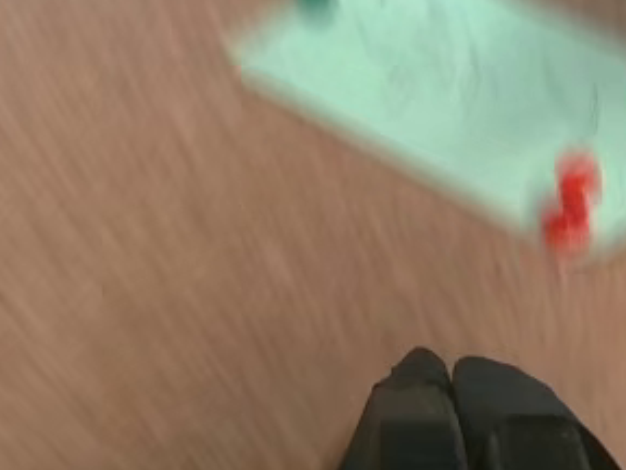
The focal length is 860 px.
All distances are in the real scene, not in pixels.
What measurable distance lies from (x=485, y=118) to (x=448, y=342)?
0.155 feet

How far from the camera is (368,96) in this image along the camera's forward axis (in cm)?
15.4

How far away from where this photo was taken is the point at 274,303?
12.6 cm

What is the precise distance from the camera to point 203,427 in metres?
0.113

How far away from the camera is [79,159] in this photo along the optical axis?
143mm

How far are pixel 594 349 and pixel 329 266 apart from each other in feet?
0.134

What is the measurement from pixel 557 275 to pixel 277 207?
1.76 inches

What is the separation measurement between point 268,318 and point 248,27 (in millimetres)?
65

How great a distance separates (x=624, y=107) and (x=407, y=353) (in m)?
0.067

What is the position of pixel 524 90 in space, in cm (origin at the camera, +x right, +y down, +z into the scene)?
(3.8, -2.6, 15.6)

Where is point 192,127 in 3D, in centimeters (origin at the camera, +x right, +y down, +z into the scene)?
(-2.0, -1.8, 14.8)

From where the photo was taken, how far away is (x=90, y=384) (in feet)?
0.385

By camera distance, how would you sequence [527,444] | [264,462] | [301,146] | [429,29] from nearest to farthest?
[527,444] < [264,462] < [301,146] < [429,29]

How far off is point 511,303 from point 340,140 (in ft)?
0.137

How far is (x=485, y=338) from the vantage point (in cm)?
12.3

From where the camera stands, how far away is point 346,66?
0.159 metres

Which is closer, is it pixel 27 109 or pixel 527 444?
pixel 527 444

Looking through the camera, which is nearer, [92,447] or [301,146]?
[92,447]

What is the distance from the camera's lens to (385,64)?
0.159 metres

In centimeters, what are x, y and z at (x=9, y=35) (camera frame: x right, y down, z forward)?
(-5.4, -3.5, 16.2)

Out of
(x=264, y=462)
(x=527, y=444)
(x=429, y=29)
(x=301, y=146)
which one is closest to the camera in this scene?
(x=527, y=444)

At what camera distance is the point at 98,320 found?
12.4cm

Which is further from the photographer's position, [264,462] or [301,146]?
[301,146]
